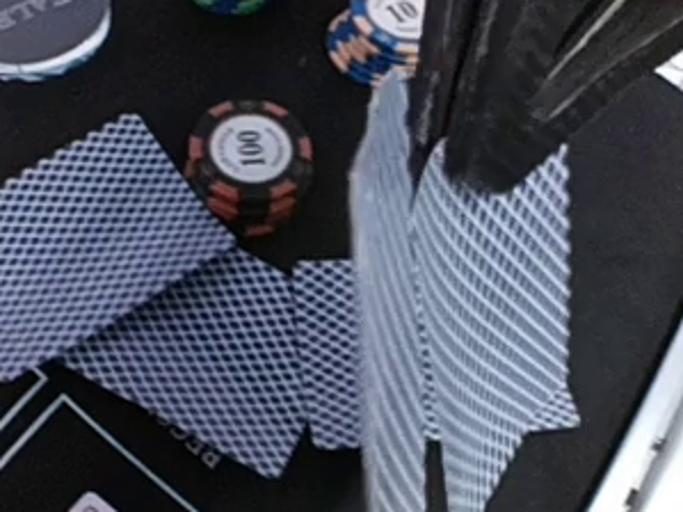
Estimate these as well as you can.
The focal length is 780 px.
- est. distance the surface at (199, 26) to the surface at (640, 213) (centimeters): 18.3
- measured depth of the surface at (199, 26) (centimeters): 28.3
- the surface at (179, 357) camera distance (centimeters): 22.6
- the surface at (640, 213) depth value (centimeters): 28.6
